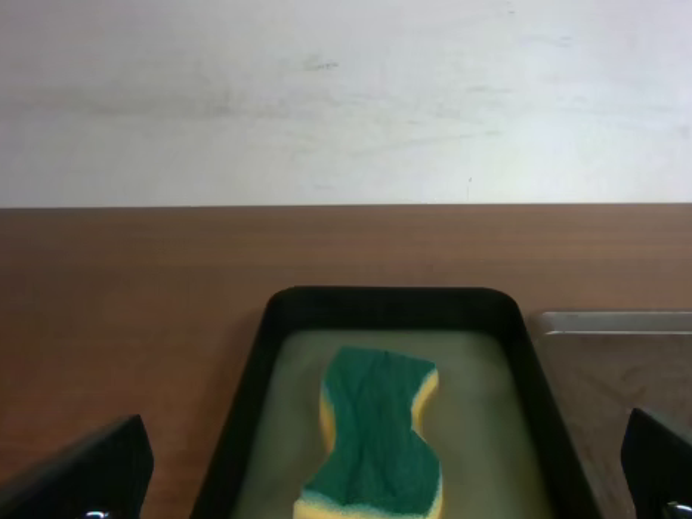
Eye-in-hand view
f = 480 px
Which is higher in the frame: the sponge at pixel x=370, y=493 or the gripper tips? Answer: the gripper tips
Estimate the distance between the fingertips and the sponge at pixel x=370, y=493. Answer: approx. 160 mm
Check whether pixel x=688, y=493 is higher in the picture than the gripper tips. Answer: no
